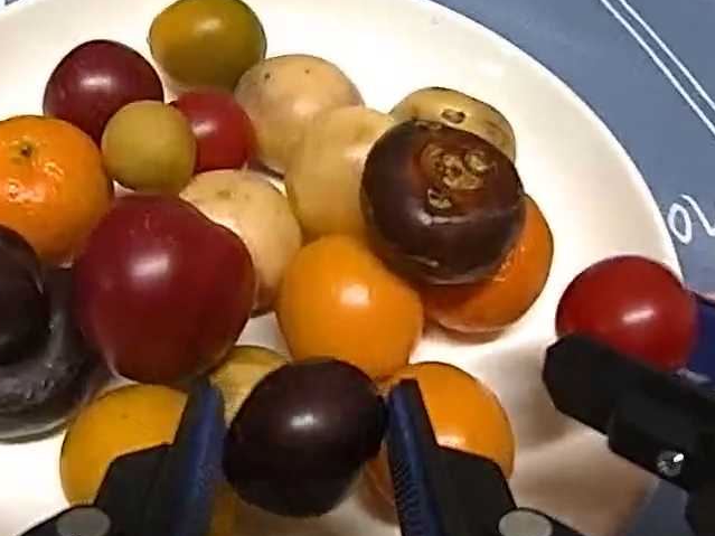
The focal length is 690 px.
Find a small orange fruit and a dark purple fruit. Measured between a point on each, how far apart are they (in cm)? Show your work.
Small orange fruit: pixel (345, 307), depth ≈ 15.9 cm
Dark purple fruit: pixel (21, 398), depth ≈ 14.5 cm
Gap across the image ≈ 7.7 cm
Depth gap = 15.9 − 14.5 = 1.4 cm
Distance = √(gap across the image² + depth gap²) = √(7.7² + 1.4²) = 7.8 cm
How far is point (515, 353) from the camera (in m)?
0.195
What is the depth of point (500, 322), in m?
0.182
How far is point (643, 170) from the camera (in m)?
0.259
